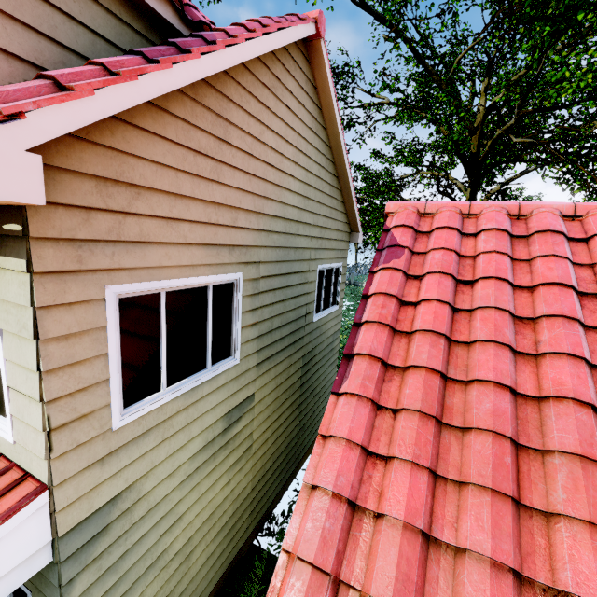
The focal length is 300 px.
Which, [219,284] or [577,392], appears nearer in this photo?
[577,392]

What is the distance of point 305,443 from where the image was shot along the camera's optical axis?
8.05 m

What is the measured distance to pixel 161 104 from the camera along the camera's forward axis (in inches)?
111

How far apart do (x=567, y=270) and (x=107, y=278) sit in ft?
14.9

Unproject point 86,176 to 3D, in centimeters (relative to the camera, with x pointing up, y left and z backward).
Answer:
(96, 167, -235)

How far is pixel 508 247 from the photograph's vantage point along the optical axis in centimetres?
355

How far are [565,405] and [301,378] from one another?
208 inches

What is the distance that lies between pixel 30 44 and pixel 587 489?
17.0 ft

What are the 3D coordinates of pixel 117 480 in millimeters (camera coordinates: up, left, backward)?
(-1813, 1803, -2967)

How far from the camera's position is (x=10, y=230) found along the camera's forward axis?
2.12m

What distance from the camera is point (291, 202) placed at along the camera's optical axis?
17.8 ft

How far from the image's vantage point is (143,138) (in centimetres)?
271

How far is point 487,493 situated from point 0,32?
4.84 metres

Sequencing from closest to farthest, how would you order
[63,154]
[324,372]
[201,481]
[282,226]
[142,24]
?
[63,154] < [142,24] < [201,481] < [282,226] < [324,372]

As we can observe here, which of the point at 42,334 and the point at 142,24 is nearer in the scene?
the point at 42,334

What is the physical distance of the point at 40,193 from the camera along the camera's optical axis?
6.13ft

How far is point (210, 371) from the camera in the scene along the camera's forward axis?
404 cm

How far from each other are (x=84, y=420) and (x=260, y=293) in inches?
114

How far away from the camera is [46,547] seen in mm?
2482

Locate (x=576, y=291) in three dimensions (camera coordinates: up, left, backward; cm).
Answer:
(7, -284, -305)

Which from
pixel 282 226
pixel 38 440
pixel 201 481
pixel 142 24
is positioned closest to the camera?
pixel 38 440

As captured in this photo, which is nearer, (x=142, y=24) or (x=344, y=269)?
(x=142, y=24)

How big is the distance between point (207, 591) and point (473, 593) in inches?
184
